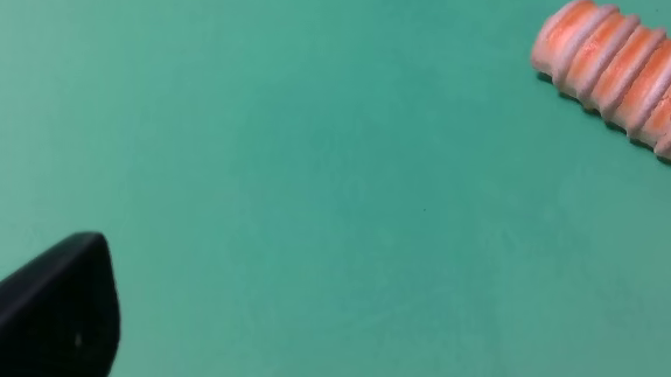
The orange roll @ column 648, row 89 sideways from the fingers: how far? Right: 137 mm
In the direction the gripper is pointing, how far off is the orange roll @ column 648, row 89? About 239 mm
